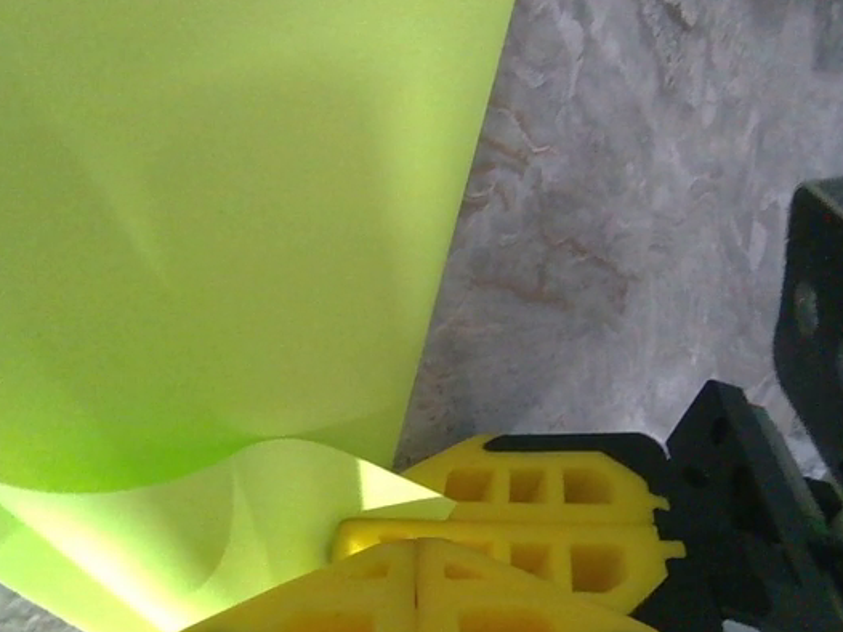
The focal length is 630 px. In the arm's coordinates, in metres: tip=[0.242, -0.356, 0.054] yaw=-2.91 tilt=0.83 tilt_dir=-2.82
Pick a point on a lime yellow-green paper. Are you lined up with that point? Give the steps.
Lime yellow-green paper: at (173, 174)
Spot straight below the gripper: (275, 485)
Error right in the picture ≈ -0.010 m
Error up in the picture ≈ 0.057 m
Picture right, in the arm's axes = (cos(yaw), sin(yaw)) = (cos(-2.91), sin(-2.91)) = (-0.973, -0.230)
Picture up, in the arm's axes = (-sin(yaw), cos(yaw)) = (0.230, -0.973)
Move = error right · picture right + error up · picture up = -0.010 · (-0.973, -0.230) + 0.057 · (0.230, -0.973) = (0.023, -0.053) m
New position = tip + move = (0.242, -0.356) + (0.023, -0.053) = (0.265, -0.409) m
Length of the move = √(0.023² + (-0.053)²) = 0.058 m
Lined up (within 0.02 m)? 0.058 ≥ 0.02, so no
